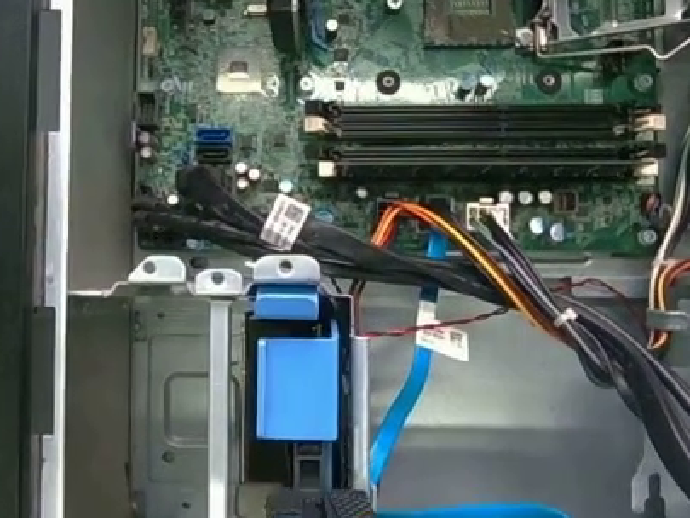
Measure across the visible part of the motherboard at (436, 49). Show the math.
Real span ≈ 22.7 cm
Opposite edges: (138, 49), (636, 49)
Span in the image = 636 − 138 = 498 px
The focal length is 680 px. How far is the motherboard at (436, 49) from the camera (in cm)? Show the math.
Depth = focal length × real span / span in the image = 680 × 22.7 / 498 = 31.0 cm
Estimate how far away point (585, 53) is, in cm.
30.6
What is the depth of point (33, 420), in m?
0.166
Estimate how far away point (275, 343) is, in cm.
17.6
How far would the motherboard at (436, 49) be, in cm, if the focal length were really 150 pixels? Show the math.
Depth = focal length × real span / span in the image = 150 × 22.7 / 498 = 6.8 cm
